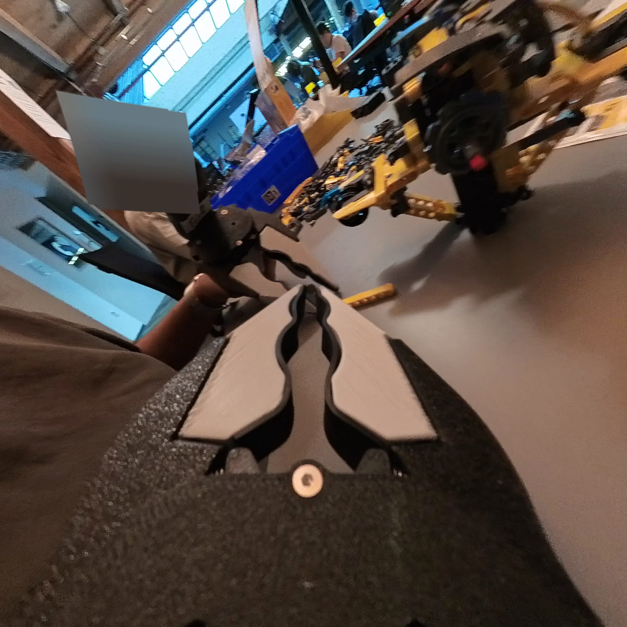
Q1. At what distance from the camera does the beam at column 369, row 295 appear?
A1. 22.9cm

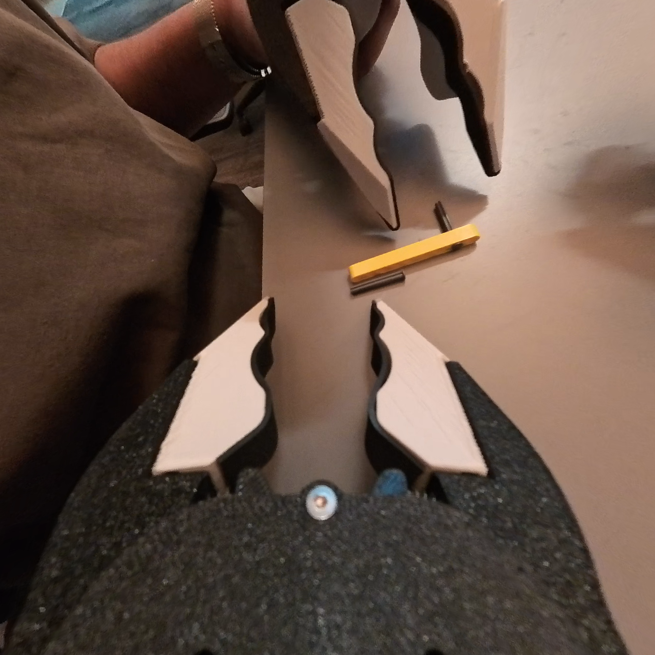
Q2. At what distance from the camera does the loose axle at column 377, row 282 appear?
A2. 15.7cm

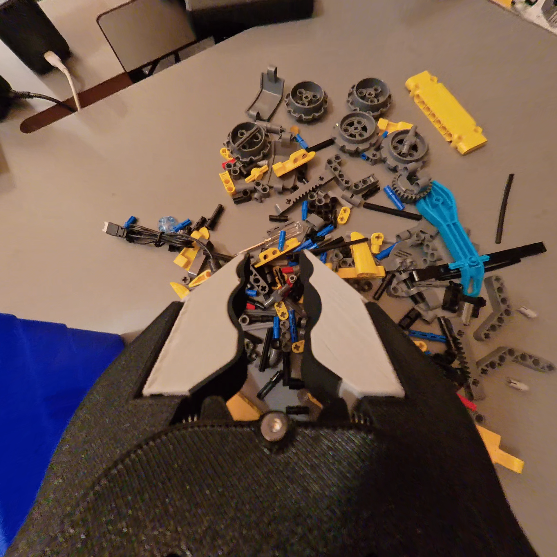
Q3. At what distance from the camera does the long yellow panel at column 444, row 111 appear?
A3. 20.7cm

